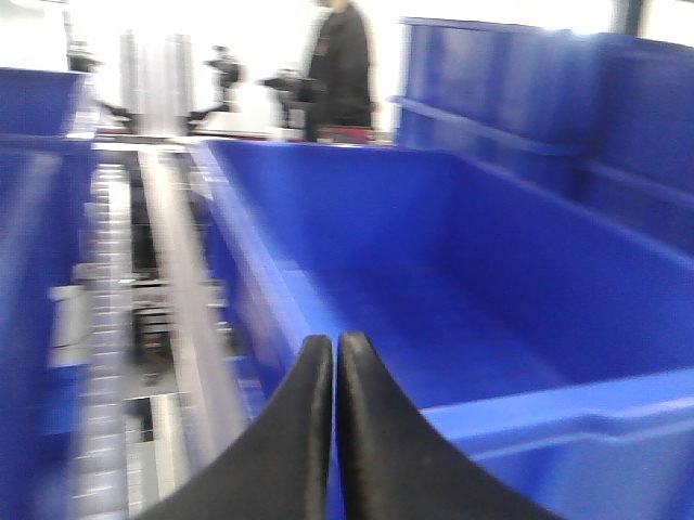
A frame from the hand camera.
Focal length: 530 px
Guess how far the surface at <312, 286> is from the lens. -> Approximately 73.0 cm.
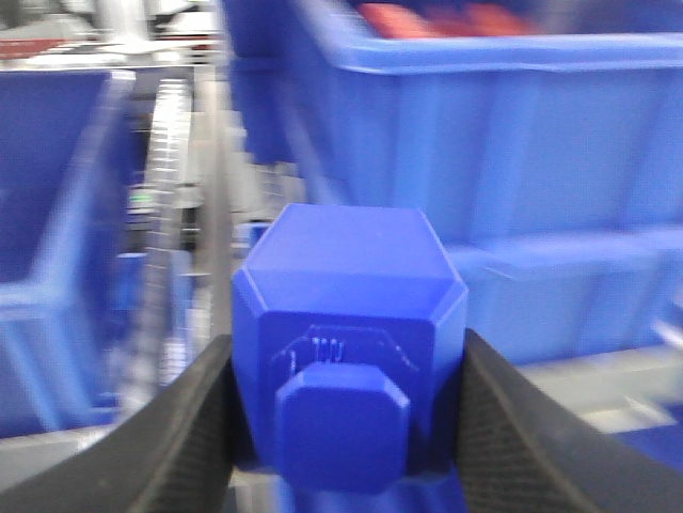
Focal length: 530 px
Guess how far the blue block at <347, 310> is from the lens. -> Approximately 9.2 cm.
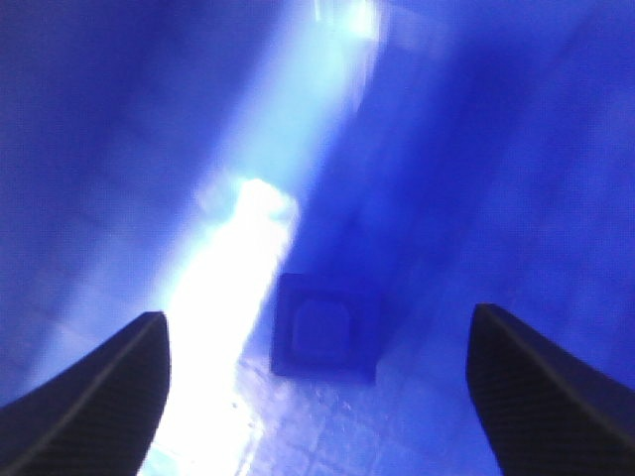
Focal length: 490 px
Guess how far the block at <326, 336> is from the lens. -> Approximately 19.7 cm.
